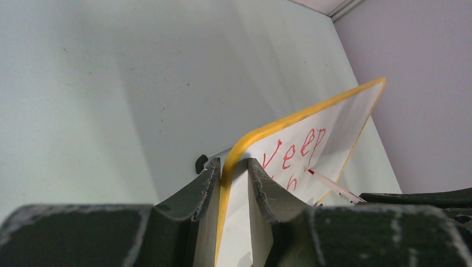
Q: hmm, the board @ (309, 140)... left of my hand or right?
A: Right
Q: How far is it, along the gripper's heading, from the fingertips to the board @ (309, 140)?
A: 2.0 inches
